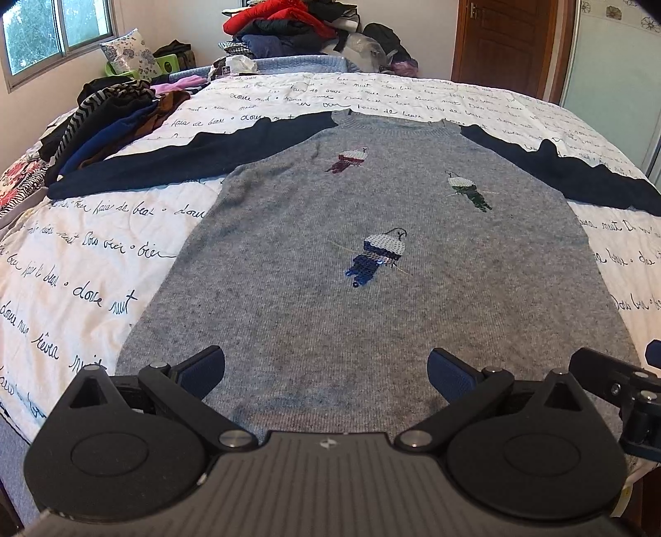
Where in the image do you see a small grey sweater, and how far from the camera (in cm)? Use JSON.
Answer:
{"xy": [372, 322], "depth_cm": 20.9}

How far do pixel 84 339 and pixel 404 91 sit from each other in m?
0.732

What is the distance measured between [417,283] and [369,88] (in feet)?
1.916

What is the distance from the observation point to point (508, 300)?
0.214 m

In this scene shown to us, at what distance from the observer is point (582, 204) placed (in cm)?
31.4

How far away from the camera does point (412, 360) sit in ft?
0.612

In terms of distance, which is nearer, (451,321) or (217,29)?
(451,321)

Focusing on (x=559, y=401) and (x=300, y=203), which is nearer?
(x=559, y=401)

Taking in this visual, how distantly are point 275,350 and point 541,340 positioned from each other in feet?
0.629

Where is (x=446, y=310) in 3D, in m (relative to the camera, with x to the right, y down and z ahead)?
(0.088, 0.024, 0.213)

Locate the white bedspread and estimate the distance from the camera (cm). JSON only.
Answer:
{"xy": [83, 264], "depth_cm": 25.2}

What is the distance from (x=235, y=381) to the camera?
17.7 centimetres

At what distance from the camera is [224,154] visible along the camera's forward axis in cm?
38.5

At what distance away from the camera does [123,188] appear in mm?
355

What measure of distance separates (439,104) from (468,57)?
2166mm

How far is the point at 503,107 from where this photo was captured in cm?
57.4

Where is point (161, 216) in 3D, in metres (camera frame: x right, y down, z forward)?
(-0.184, -0.067, 0.303)

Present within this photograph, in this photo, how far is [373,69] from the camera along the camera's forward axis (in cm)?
175.8

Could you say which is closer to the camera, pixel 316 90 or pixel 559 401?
pixel 559 401
